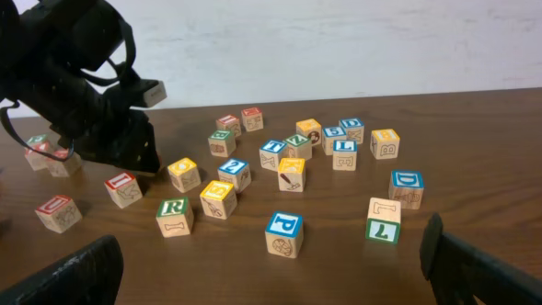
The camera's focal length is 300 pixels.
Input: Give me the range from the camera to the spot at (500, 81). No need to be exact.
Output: 22 inches.
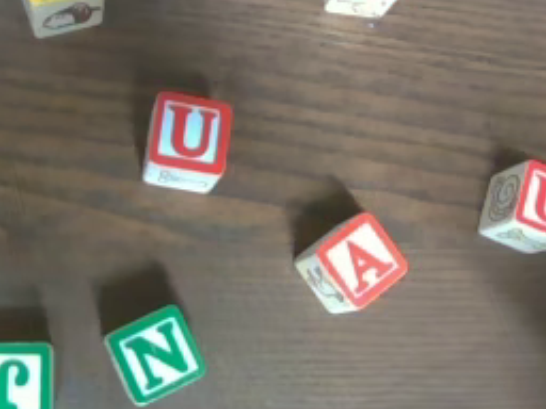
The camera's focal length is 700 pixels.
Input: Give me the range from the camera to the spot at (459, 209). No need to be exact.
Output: 13 inches.
